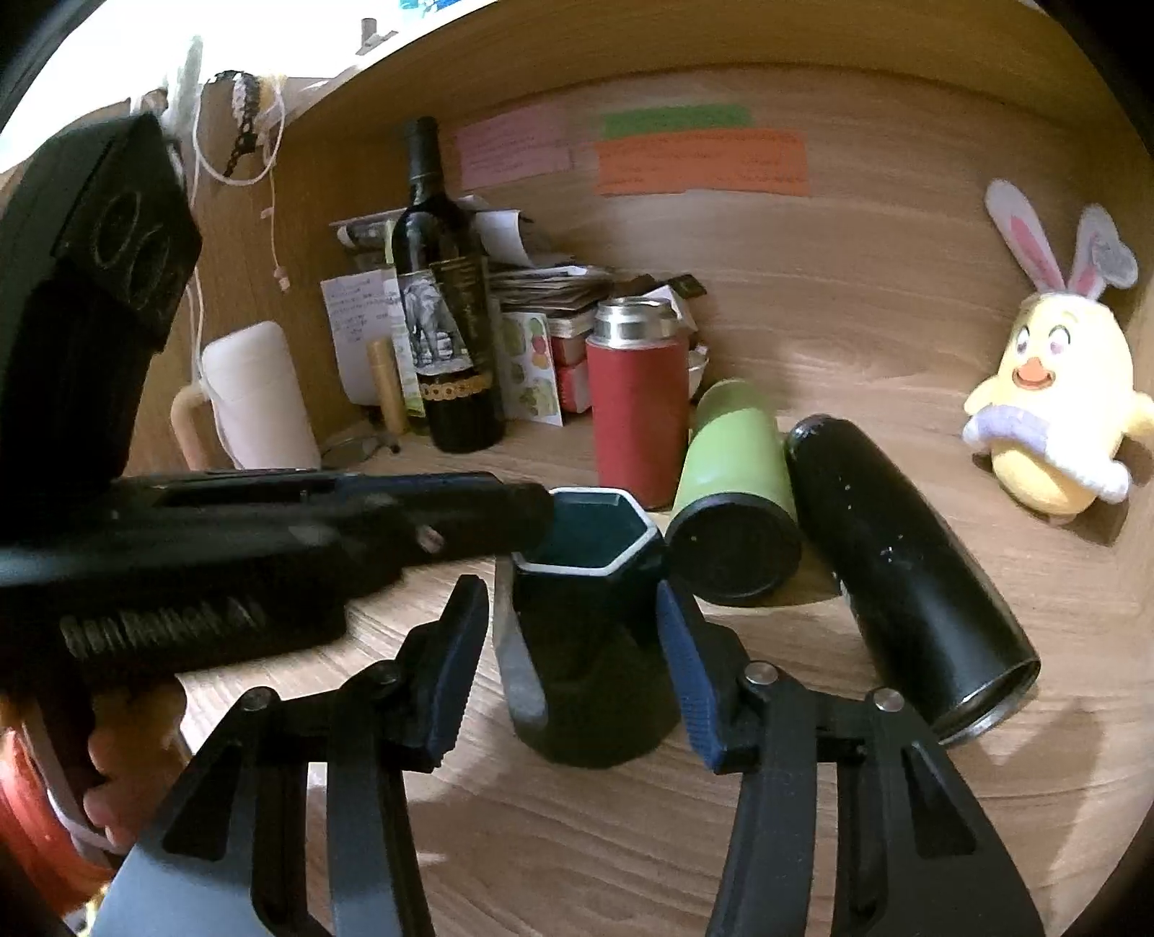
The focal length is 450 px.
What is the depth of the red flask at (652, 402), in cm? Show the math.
True span ≈ 5.9 cm
Edges: (592, 405), (689, 401)
Span in pixels = √((689 - 592)² + (405 - 401)²) = 97 px
Depth = focal length × true span / span in pixels = 450 × 5.9 / 97 = 27.4 cm
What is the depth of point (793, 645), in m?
0.178
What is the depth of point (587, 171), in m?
0.380
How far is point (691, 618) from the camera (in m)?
0.100
